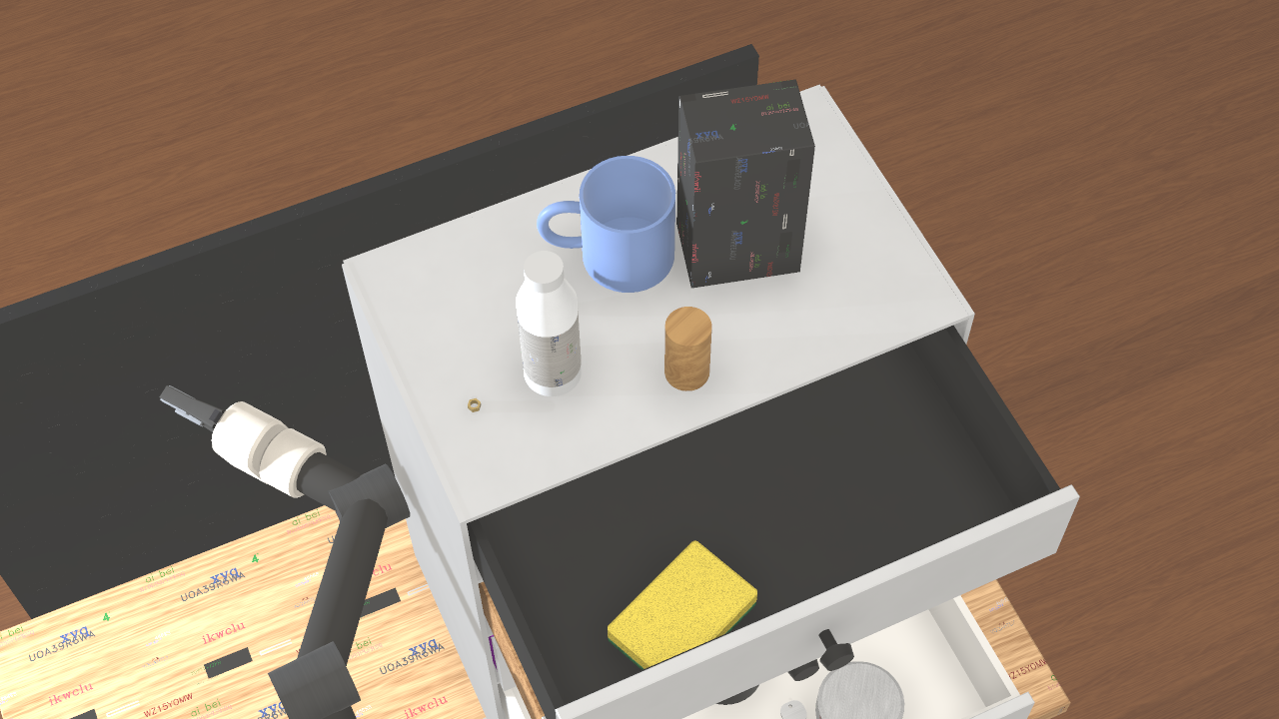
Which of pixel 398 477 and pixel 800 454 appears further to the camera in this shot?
pixel 398 477

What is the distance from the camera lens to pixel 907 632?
6.208 ft

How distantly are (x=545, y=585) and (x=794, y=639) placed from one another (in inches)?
8.81

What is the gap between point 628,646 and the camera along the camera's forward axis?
1497mm

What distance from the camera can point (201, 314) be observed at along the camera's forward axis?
84.29 inches

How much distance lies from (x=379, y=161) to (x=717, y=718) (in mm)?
1928

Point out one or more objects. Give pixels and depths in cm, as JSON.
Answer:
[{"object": "box", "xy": [742, 182], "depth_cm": 145.7}, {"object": "mug", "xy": [626, 207], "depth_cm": 159.5}]

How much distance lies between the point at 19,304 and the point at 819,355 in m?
0.953

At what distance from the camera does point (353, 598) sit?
64.65 inches

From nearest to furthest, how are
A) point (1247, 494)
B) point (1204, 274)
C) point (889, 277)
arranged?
1. point (889, 277)
2. point (1247, 494)
3. point (1204, 274)

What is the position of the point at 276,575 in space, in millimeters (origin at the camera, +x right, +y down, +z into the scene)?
(-402, 240, 2063)

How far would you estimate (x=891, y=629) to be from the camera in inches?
74.57

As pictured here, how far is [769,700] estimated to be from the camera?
1.855 meters

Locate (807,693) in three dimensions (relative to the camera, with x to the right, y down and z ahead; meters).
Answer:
(0.168, 0.334, 1.859)

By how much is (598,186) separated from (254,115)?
218.6cm

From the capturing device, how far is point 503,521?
62.30 inches

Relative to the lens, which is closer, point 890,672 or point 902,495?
point 902,495

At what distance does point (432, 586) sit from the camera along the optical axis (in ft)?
6.582
